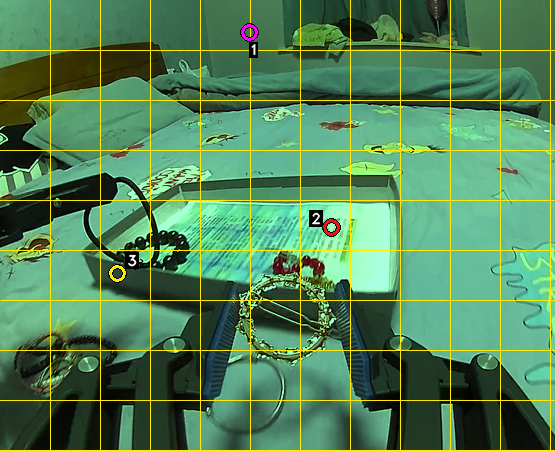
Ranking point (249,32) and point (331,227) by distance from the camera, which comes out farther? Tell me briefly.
I'd go with point (249,32).
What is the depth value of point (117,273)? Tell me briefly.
It's 9.3 inches away.
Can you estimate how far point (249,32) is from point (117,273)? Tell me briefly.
roughly 97.5 inches
